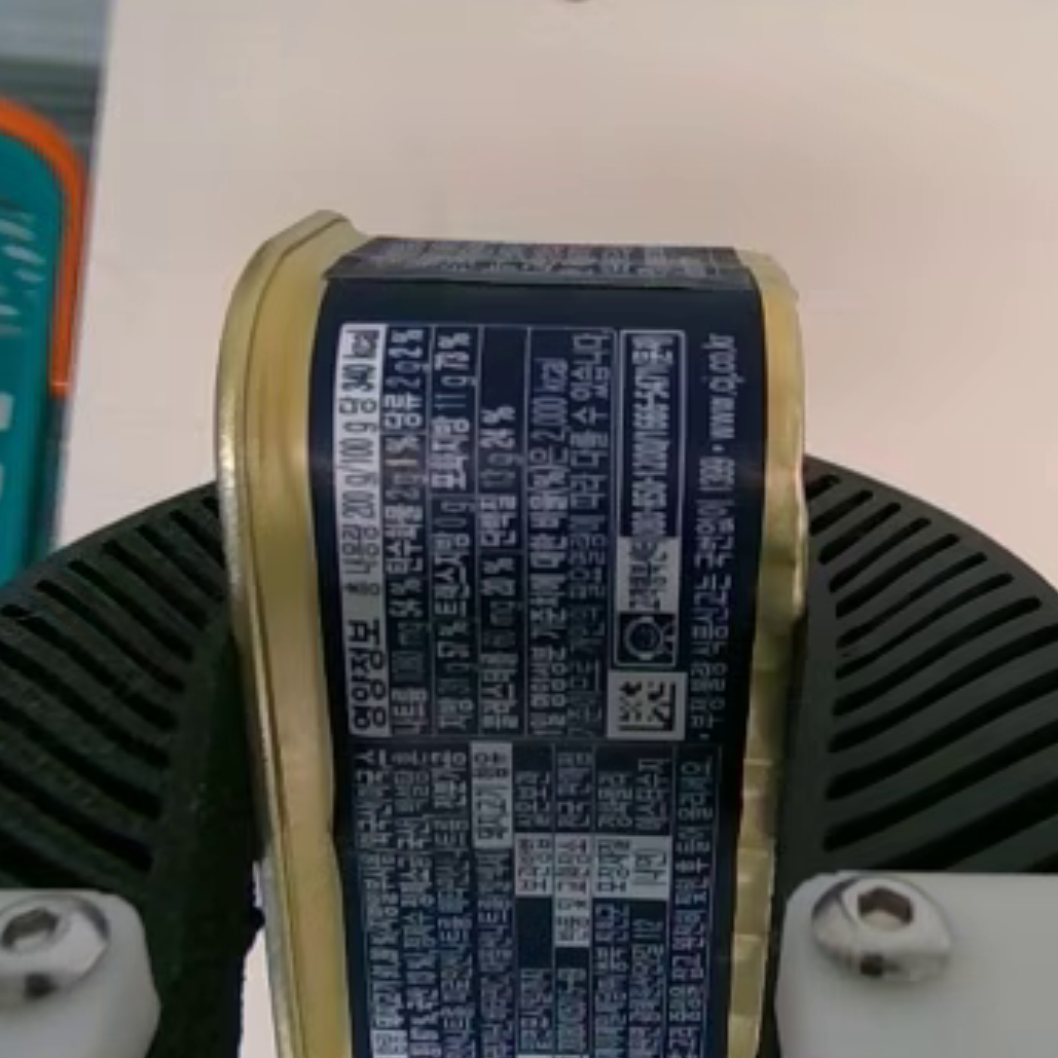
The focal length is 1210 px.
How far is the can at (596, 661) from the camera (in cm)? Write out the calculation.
Real size ≈ 4.6 cm
Endpoints: (249, 674), (792, 655)
Size in pixels = sqrt((792 - 249)^2 + (674 - 655)^2) = 543 px
Depth = focal length * real size / size in pixels = 1210 * 4.6 / 543 = 10.3 cm
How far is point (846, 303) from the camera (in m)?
0.45
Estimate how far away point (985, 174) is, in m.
0.48
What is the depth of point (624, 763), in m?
0.11
